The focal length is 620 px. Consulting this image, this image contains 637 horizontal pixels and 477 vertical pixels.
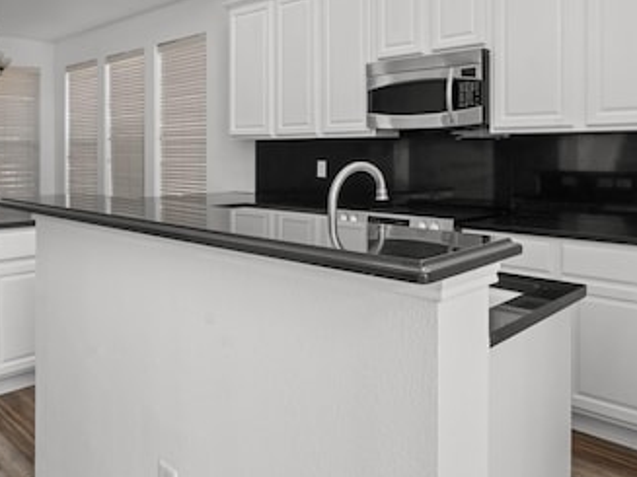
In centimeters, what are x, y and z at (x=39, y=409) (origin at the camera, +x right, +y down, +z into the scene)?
(-90, 55, 201)

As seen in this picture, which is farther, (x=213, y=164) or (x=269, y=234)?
(x=213, y=164)

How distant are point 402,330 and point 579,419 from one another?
219cm

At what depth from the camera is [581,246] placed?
2657 mm

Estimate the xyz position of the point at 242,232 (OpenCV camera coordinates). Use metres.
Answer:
(-0.14, -0.01, 1.16)

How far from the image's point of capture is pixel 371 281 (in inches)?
40.1

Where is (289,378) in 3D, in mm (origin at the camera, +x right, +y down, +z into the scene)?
(-57, 257, 1184)

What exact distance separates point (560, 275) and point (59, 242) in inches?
79.4

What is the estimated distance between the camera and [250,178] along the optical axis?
5.07 meters

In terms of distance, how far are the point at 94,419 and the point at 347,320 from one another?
3.35 feet

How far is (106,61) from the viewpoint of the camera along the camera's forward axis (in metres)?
6.51

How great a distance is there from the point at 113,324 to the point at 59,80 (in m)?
6.67

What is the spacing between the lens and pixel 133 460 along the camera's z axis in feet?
5.28

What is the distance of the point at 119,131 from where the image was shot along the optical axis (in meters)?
6.46

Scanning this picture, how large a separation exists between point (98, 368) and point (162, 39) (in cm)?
466

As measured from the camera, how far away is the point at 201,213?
1497 millimetres

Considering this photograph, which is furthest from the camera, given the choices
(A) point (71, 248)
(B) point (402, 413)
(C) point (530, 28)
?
(C) point (530, 28)

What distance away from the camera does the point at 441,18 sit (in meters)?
3.40

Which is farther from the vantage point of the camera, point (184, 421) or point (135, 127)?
point (135, 127)

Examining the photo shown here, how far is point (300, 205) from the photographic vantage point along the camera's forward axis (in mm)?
4426

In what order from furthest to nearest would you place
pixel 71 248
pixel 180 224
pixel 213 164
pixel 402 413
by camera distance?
1. pixel 213 164
2. pixel 71 248
3. pixel 180 224
4. pixel 402 413

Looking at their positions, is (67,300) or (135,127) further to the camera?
(135,127)

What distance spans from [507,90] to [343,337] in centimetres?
249
